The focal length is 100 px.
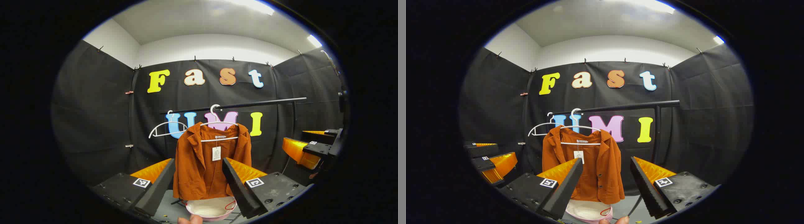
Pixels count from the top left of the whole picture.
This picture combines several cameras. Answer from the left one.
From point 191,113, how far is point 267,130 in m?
0.923

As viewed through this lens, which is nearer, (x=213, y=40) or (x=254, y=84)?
(x=254, y=84)

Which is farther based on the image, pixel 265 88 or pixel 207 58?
pixel 207 58

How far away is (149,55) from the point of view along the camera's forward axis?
46.18 inches

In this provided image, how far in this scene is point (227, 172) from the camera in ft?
0.365

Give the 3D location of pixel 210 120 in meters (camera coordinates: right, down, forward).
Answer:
(0.120, 0.087, 1.043)

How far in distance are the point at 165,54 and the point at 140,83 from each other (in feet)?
1.984

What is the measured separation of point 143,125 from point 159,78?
2.273 ft

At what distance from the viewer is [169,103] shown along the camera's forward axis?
42.18 inches

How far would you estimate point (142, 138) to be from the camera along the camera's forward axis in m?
1.031

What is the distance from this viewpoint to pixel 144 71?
1108mm

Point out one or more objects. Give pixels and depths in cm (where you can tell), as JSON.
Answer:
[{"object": "black rail", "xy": [239, 105]}, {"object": "paper tag", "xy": [216, 153], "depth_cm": 49.5}, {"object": "laundry hamper", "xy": [211, 209]}, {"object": "rust-orange jacket", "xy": [205, 161], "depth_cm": 49.0}, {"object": "white hanger", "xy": [217, 122]}]

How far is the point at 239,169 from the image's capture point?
102mm

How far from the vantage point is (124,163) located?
77.2 cm

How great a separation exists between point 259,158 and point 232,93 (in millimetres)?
984

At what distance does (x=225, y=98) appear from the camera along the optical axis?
3.448 ft

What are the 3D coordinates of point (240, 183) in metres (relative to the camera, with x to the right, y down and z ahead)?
(0.041, 0.078, 0.069)

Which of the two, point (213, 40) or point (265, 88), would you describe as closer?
point (265, 88)
